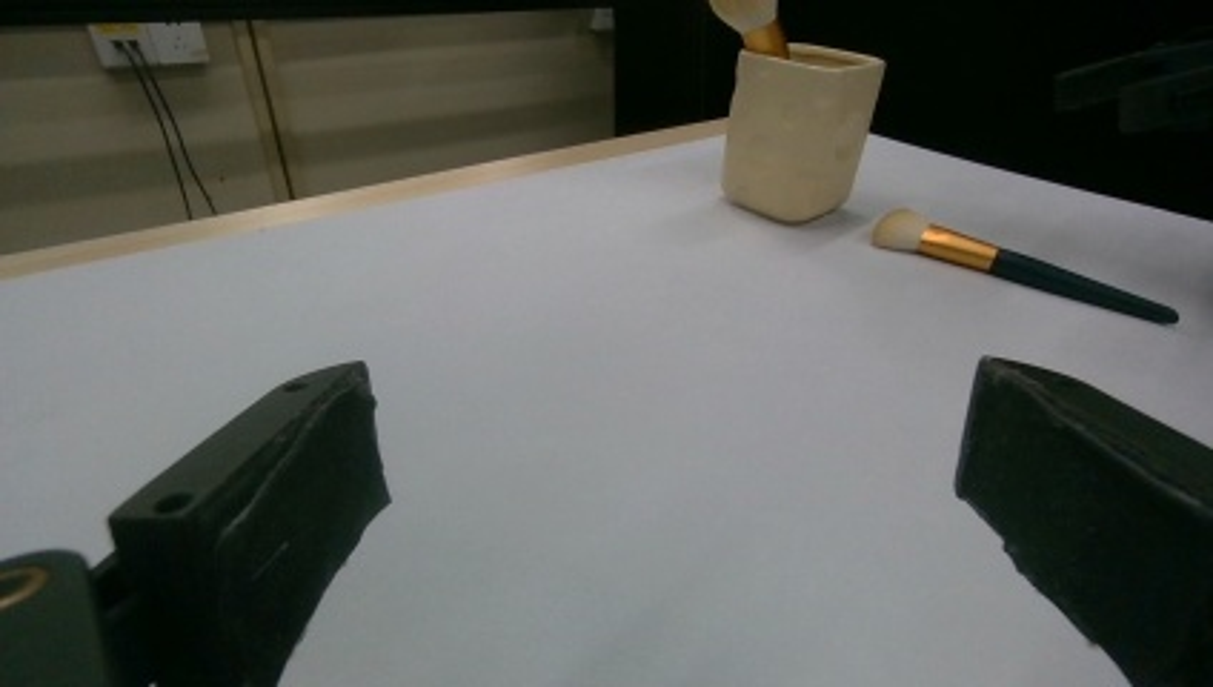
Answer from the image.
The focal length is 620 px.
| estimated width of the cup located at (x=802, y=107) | 0.10 meters |
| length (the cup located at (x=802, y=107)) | 0.14 meters |
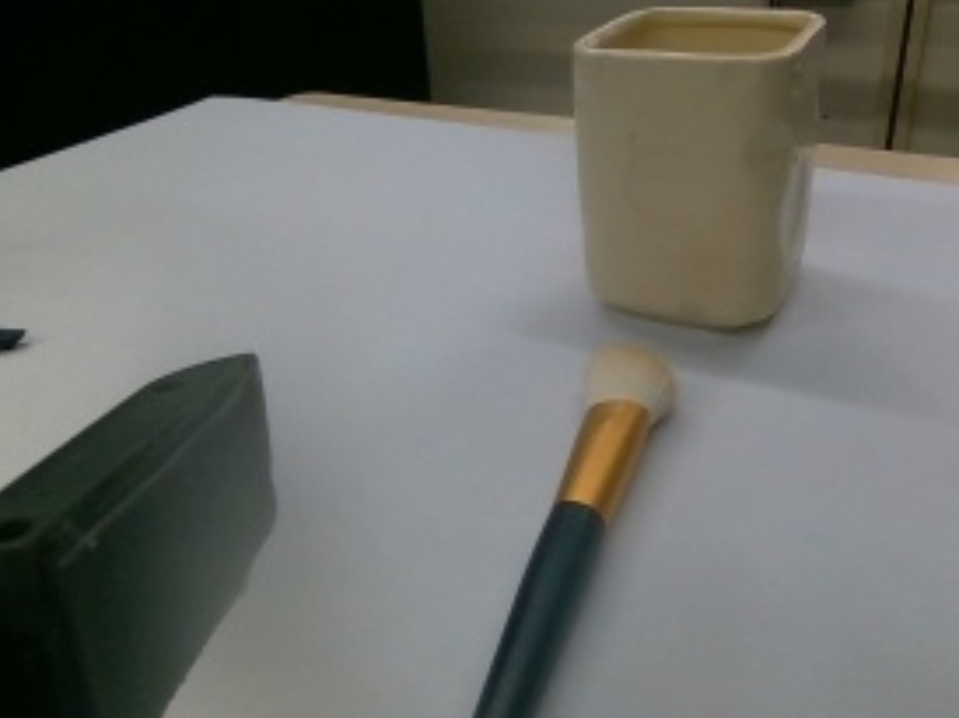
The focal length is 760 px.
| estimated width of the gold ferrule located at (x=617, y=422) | 0.02 meters |
